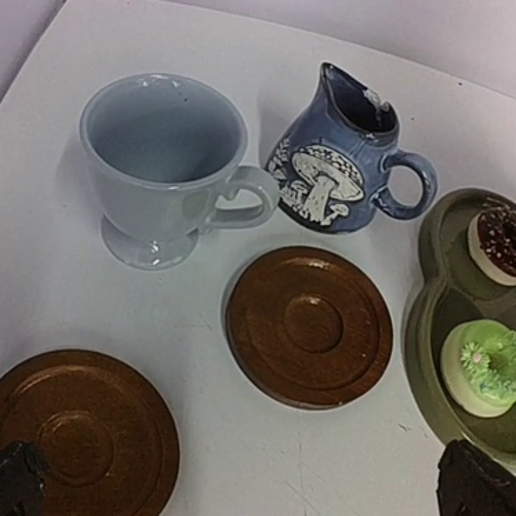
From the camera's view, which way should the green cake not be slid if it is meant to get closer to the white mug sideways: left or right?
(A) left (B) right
B
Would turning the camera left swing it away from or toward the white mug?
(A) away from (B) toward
B
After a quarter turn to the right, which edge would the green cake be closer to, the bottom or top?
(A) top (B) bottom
B
